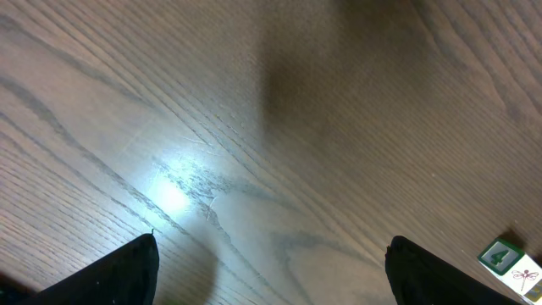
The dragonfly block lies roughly 0.264 m from the fingertips.
